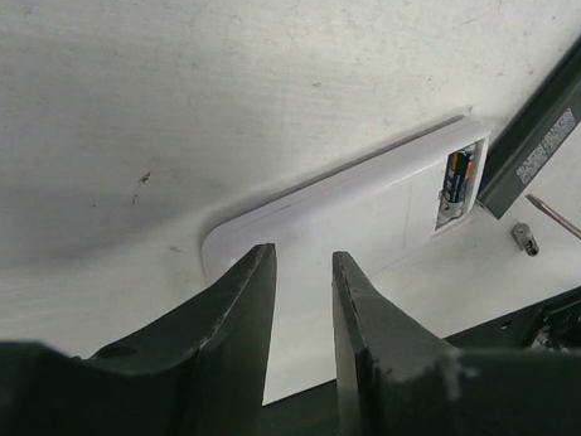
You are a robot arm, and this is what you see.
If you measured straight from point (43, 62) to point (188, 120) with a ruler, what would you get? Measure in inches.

1.6 in

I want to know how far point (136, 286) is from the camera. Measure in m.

0.169 m

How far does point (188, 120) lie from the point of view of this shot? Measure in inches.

5.6 in

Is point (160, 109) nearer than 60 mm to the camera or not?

No

